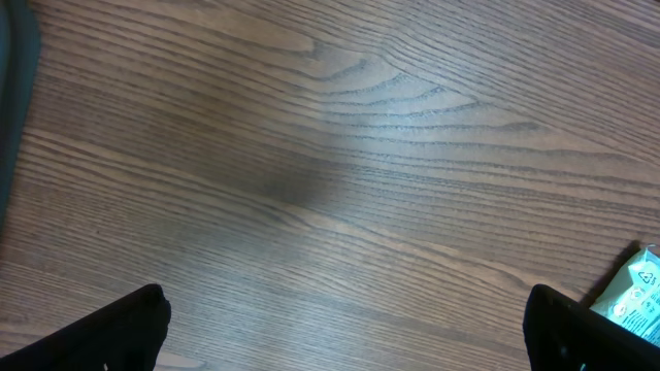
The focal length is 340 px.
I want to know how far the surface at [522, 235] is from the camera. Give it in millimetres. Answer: 287 millimetres
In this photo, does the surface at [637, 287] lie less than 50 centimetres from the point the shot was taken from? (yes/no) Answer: Yes
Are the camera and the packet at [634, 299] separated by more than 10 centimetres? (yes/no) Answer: Yes
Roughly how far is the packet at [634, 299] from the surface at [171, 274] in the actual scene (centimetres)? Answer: 39.9 centimetres
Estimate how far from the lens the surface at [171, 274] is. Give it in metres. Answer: 0.273 metres
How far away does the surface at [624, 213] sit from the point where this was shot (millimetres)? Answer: 289 millimetres
